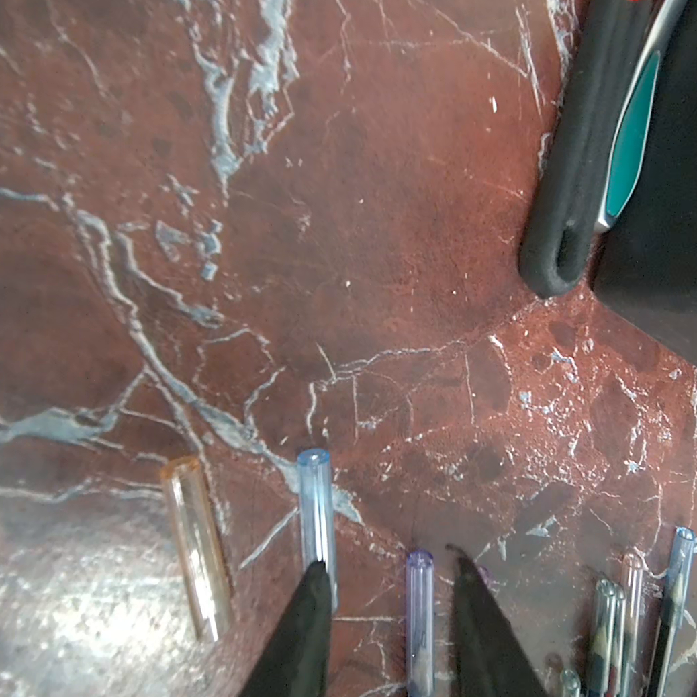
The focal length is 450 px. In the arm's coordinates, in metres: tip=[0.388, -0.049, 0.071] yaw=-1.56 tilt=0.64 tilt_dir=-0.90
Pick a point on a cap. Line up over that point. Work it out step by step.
Cap: at (420, 584)
Spot straight below the gripper: (312, 490)
Gap right in the image ≈ 0.041 m
Gap up in the image ≈ -0.043 m
Image right, in the arm's axes = (cos(yaw), sin(yaw)) = (cos(-1.56), sin(-1.56)) = (0.011, -1.000)
Image up, in the arm's axes = (-sin(yaw), cos(yaw)) = (1.000, 0.011)
Move = gap right * image right + gap up * image up = 0.041 * (0.011, -1.000) + (-0.043) * (1.000, 0.011) = (-0.043, -0.041) m
New position = tip + move = (0.388, -0.049) + (-0.043, -0.041) = (0.345, -0.090) m
Length of the move = sqrt((-0.043)^2 + (-0.041)^2) = 0.059 m
Lined up before the move (within 0.02 m)? 0.059 >= 0.02, so no
